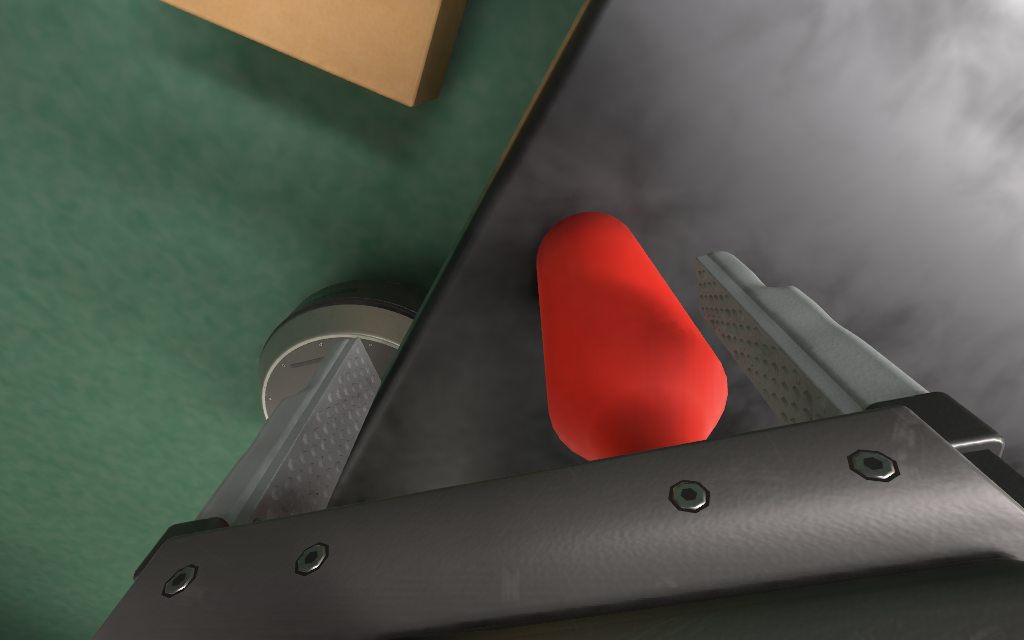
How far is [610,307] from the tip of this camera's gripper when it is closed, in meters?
0.035

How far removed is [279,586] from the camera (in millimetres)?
60

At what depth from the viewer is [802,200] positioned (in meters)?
0.269

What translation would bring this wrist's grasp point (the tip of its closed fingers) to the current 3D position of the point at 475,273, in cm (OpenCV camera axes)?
(-2.8, -3.1, 14.1)

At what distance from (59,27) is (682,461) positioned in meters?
1.466

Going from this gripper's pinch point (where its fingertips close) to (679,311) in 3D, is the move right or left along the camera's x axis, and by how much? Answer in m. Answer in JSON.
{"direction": "right", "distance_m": 0.058}

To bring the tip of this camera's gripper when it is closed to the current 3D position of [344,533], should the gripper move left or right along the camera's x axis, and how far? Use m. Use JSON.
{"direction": "left", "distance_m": 0.028}

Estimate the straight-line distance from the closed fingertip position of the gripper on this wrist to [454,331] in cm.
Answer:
16.8

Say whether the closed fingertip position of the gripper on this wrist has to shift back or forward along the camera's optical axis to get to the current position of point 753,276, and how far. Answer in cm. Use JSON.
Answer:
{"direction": "back", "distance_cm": 3.1}

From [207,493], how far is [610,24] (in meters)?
1.959

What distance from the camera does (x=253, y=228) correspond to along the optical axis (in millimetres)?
1163

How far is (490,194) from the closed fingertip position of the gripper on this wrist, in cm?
14.4

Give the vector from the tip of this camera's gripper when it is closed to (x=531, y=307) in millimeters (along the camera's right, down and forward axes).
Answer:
(8, -10, 152)

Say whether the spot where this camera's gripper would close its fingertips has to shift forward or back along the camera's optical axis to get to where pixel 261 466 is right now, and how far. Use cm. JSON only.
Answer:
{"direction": "back", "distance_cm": 4.8}

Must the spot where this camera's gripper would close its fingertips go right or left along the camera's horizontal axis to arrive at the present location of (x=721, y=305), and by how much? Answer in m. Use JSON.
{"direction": "right", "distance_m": 0.053}

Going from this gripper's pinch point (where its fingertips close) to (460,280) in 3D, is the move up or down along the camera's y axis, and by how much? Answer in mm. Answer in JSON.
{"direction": "up", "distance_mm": 27}

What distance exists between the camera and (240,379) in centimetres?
139.0

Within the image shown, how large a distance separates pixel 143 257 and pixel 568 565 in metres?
1.522

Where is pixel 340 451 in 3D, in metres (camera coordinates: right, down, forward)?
(-0.048, 0.037, 0.128)

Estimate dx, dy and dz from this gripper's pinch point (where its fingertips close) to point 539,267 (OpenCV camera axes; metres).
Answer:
(0.011, -0.031, 0.111)
